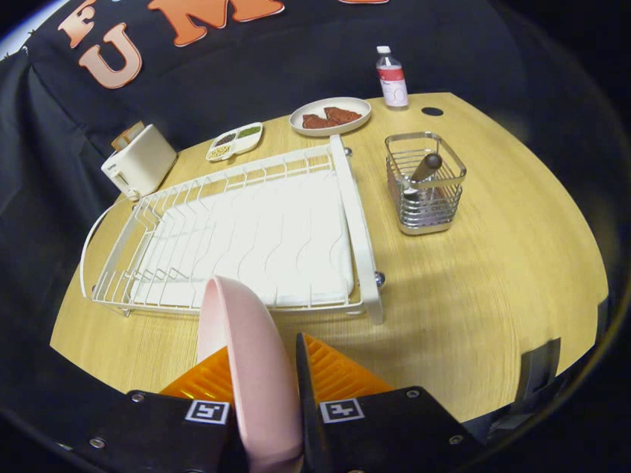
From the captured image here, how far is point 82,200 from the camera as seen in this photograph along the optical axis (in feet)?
2.133

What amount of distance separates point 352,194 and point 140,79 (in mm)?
823

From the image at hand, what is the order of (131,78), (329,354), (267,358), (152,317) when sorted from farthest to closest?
(131,78) → (152,317) → (329,354) → (267,358)

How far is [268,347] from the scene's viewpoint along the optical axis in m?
0.096

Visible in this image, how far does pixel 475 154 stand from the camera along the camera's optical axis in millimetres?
332

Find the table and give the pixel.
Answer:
[487, 271]

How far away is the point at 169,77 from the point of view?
0.503 meters

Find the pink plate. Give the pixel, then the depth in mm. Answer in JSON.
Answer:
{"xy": [252, 363], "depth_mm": 83}

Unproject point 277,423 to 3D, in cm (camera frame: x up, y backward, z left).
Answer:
(-7.4, -6.2, 0.9)

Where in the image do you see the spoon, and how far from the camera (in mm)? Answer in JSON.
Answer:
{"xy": [425, 168], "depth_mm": 181}

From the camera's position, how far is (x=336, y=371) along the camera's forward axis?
0.097m

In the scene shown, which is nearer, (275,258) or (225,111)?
(275,258)

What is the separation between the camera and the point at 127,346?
0.831 ft

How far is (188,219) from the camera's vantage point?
38.7cm

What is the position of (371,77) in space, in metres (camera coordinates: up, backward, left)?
(0.499, -0.547, -0.179)

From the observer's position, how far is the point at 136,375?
0.722 feet

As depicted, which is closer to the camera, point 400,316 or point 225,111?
point 400,316

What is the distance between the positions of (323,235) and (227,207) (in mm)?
177

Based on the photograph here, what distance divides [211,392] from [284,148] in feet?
1.608

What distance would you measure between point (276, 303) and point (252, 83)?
0.669 m
